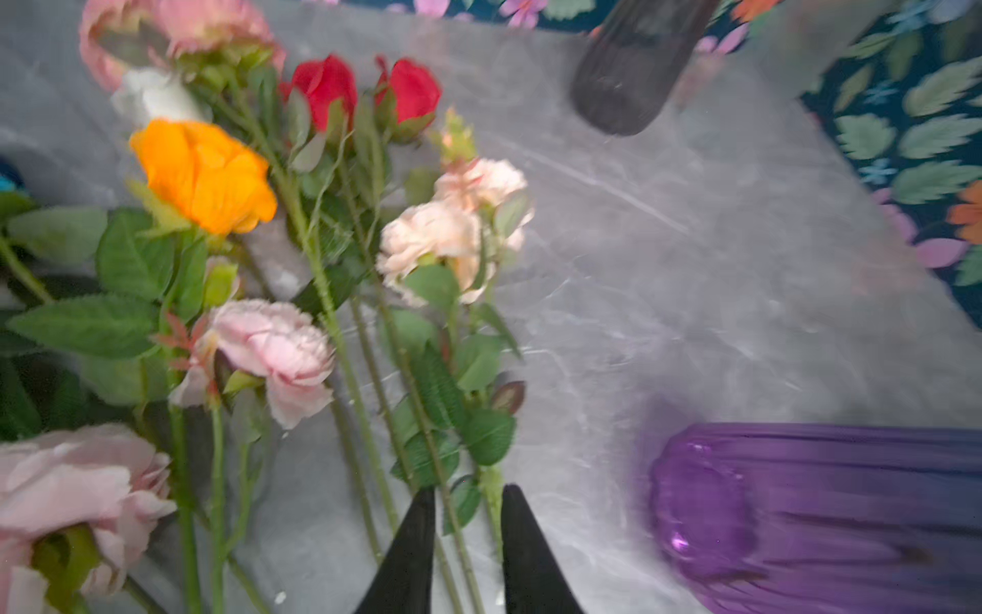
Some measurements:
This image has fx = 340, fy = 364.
Input: Which side of the white rose near (151,94) is the midpoint between the peony stem near (356,301) and the white rose near (151,94), right or left?
Output: Right
Input: Laying a cloth over one half of the frame, right or left, which half leaves the white rose near (151,94) covered?
Output: Left
Input: If a robot sorting these two by position mixed up its rule and ordered them left-to-right instead of right-to-left, which comes first, the pale pink peony near (202,24) or the peony stem near (356,301)?
Output: The pale pink peony
